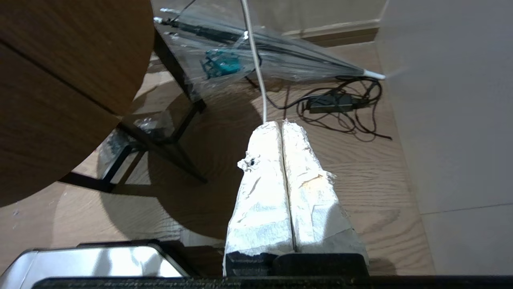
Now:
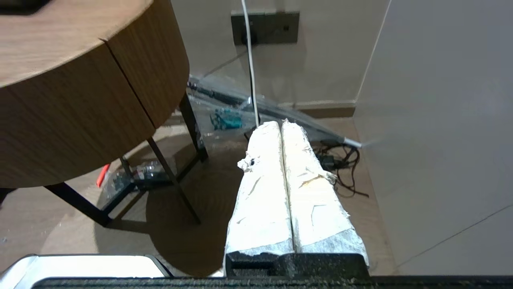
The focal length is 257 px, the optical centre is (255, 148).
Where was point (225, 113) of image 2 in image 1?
[218, 55]
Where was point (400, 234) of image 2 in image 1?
[427, 186]
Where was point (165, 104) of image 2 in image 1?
[123, 82]
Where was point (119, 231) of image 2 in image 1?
[125, 196]
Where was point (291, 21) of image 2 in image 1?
out of view
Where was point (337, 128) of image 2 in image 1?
[355, 57]
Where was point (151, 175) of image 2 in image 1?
[147, 133]
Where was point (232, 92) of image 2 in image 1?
[223, 26]
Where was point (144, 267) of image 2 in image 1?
[149, 258]
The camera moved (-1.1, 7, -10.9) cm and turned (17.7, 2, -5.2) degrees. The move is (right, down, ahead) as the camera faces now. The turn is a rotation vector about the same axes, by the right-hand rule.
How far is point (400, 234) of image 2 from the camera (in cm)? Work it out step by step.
Match in image 1: (427, 186)
Lens distortion: small
Corrected for the turn = (427, 186) rotated by (-17.7, -2, 5.2) degrees = (424, 289)
Disparity in y = 289 − 234 = 55 px
Pixels from centre = 289 − 148 = 141 px
Depth = (focal length × move down − pixels from centre × move ahead) / disparity = (257 × 7 − 141 × (-10.9)) / 55 = (1799 − (-1536.9)) / 55 = 3335.9 / 55 = 60.7 cm
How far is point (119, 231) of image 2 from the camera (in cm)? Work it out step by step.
Match in image 1: (125, 196)
Lens distortion: small
Corrected for the turn = (125, 196) rotated by (-17.7, -2, 5.2) degrees = (90, 273)
Disparity in y = 273 − 231 = 42 px
Pixels from centre = 273 − 148 = 125 px
Depth = (focal length × move down − pixels from centre × move ahead) / disparity = (257 × 7 − 125 × (-10.9)) / 42 = (1799 − (-1362.5)) / 42 = 3161.5 / 42 = 75.3 cm
